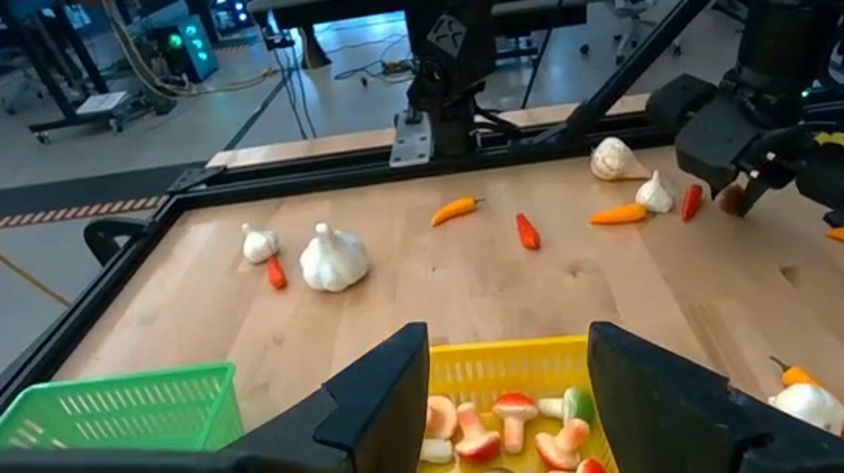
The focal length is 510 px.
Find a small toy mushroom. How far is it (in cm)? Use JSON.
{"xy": [514, 408], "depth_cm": 31.6}
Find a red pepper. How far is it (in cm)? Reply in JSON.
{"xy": [525, 228], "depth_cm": 50.2}
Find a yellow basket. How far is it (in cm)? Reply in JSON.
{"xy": [480, 370], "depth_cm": 32.7}
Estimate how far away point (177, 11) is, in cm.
453.2
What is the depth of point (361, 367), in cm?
8.2
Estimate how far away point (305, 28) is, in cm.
111.4
